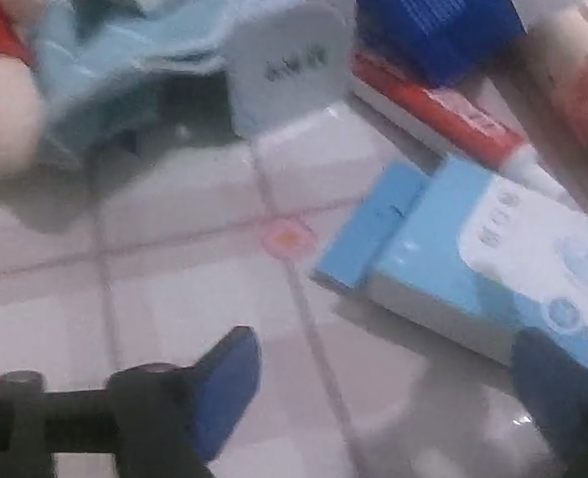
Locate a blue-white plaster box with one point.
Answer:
(515, 283)

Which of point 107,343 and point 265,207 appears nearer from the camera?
point 107,343

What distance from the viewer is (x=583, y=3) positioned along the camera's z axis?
281 millimetres

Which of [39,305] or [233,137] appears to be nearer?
[39,305]

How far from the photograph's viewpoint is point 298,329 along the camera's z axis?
236 mm

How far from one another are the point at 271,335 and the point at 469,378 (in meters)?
0.076

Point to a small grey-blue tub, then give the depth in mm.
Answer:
(289, 74), 273 mm

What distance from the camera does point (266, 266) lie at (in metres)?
0.251

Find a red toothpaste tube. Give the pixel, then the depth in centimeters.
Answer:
(440,116), 27.1 centimeters

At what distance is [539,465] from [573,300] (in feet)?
0.206

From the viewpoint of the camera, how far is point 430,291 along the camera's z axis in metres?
0.218

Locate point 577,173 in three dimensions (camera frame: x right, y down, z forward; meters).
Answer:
(0.137, -0.031, 0.282)

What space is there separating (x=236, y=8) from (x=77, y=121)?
3.22 inches

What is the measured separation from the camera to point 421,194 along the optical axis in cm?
24.3

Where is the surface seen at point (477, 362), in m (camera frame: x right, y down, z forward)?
(0.069, 0.048, 0.229)

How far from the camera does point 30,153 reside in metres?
0.247

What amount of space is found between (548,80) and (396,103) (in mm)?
82

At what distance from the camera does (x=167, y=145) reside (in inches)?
11.11

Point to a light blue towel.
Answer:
[113,49]

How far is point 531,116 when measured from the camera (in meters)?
0.304

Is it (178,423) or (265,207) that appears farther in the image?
(265,207)
